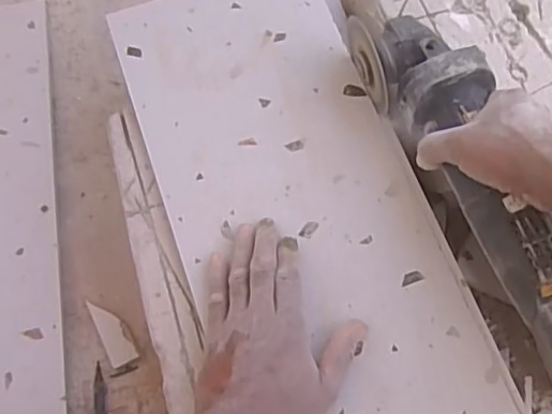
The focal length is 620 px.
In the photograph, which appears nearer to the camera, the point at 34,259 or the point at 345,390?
the point at 345,390

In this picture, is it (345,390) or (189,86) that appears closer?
(345,390)

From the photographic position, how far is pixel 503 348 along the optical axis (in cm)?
56.6

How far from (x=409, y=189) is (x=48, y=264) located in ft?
1.14

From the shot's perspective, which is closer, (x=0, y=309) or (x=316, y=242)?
(x=316, y=242)

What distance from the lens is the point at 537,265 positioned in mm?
433

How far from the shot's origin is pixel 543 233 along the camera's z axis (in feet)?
1.43

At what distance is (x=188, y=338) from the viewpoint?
0.49 metres

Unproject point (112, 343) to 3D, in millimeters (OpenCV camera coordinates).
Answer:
(-151, 126, 585)

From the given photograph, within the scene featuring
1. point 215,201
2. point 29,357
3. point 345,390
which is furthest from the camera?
point 29,357

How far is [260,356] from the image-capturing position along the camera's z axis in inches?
17.14

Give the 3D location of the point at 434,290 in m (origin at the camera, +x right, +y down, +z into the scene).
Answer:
(0.124, 0.065, 0.482)

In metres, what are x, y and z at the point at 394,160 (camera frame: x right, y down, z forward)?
(0.100, -0.039, 0.522)

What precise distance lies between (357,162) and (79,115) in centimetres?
31.5

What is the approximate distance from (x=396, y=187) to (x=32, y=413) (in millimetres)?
372

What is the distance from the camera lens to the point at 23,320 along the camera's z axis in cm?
58.3

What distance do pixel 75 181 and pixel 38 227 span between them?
5.9cm

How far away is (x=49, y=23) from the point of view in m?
0.70

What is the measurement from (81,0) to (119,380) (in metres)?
0.41

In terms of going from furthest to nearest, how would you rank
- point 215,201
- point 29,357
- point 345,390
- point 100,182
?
point 100,182, point 29,357, point 215,201, point 345,390

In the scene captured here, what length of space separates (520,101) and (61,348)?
0.45m

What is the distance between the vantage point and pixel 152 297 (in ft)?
1.66

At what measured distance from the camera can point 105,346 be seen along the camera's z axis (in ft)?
1.92
